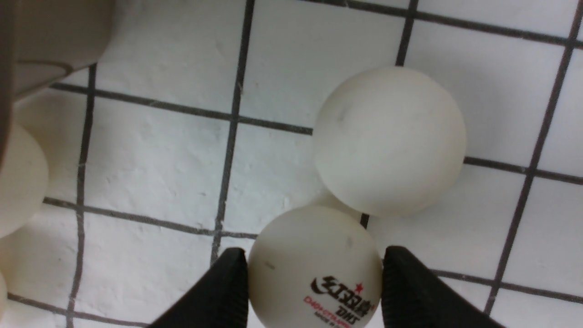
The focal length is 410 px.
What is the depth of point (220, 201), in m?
0.140
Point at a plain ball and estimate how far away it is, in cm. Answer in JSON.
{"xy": [389, 129], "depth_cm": 9.8}
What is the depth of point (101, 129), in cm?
13.7
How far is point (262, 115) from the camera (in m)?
0.134
